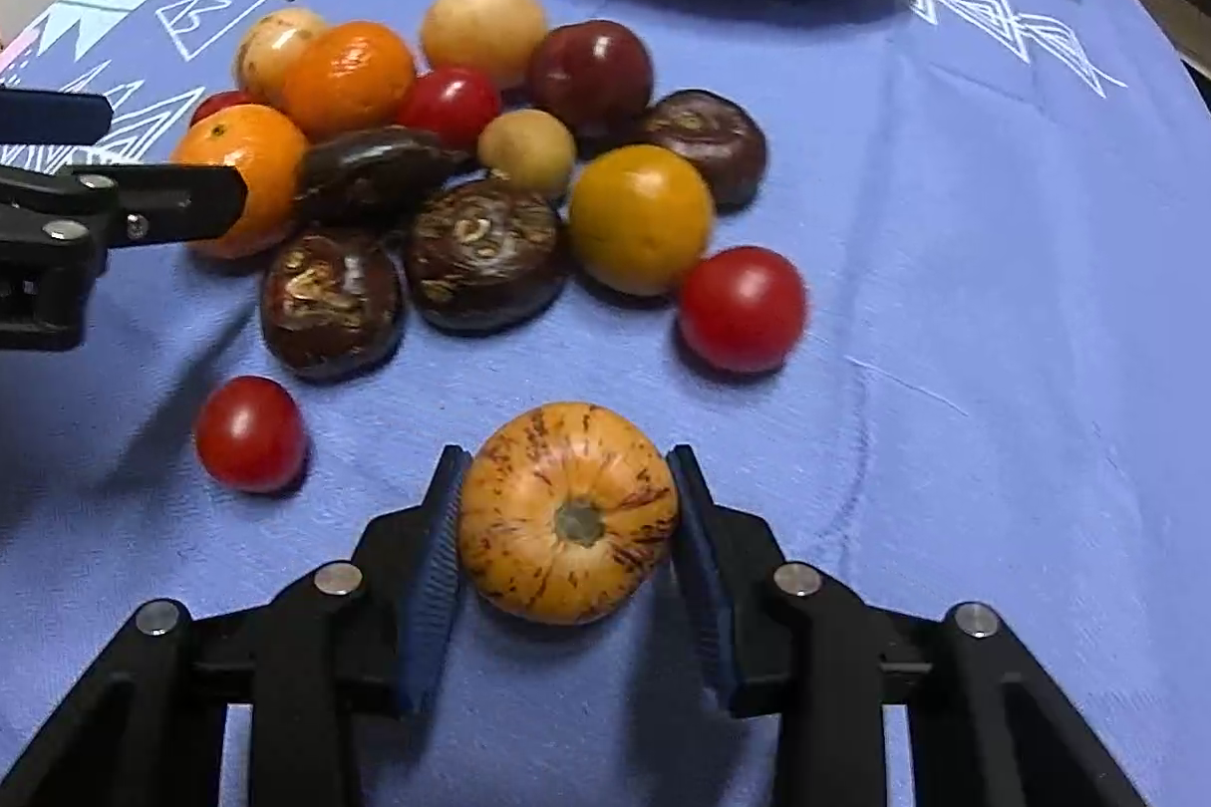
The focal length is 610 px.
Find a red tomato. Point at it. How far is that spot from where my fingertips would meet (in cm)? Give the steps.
Where the fingertips would meet: at (570, 481), depth ≈ 12.9 cm
Red tomato: at (743, 301), depth ≈ 13.6 cm
Forward = object depth - fingertip depth = 13.6 - 12.9 = 0.7 cm
Right of the fingertips ≈ 3.9 cm
Down from the fingertips ≈ -3.9 cm
Straight-line distance = sqrt(forward^2 + right^2 + down^2) = sqrt(0.7^2 + 3.9^2 + (-3.9)^2) = 5.6 cm
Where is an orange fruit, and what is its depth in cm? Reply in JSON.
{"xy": [255, 139], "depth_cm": 15.3}
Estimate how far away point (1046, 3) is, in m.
0.295
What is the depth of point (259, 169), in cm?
15.2
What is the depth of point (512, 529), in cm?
9.6
